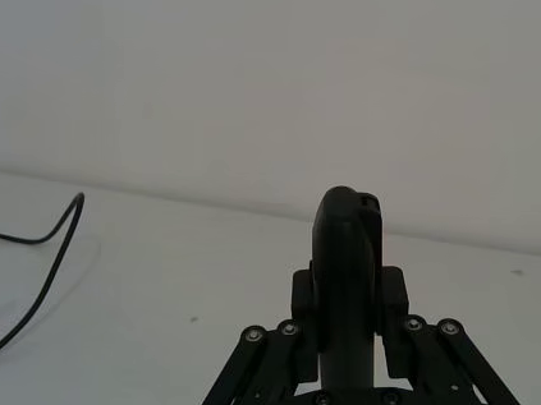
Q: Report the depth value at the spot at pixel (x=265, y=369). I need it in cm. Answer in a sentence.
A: The camera sees the spot at pixel (x=265, y=369) at a depth of 13.6 centimeters.
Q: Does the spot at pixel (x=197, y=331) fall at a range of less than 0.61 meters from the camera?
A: yes
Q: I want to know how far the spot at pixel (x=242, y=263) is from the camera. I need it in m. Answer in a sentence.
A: The estimated depth of the spot at pixel (x=242, y=263) from the camera is 0.433 meters.
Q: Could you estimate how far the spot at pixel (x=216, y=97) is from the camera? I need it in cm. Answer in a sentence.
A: The camera is separated from the spot at pixel (x=216, y=97) by 50.7 centimeters.
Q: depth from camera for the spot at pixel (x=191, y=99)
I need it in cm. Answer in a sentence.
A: From the lens, the spot at pixel (x=191, y=99) is about 51.9 centimeters away.
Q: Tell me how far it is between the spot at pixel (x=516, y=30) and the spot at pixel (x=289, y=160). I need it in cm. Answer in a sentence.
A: Between the spot at pixel (x=516, y=30) and the spot at pixel (x=289, y=160), the distance is 24.1 centimeters.
